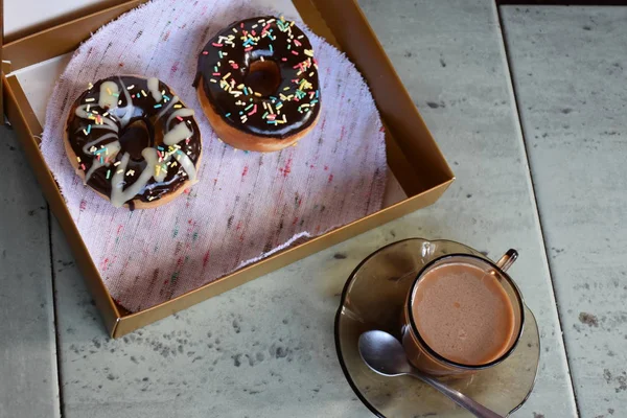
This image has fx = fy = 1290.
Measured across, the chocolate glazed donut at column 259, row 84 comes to 0.088 m.
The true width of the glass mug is 0.074 m.
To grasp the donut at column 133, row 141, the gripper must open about 0.091 m.
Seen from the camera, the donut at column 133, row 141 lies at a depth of 0.854 m.
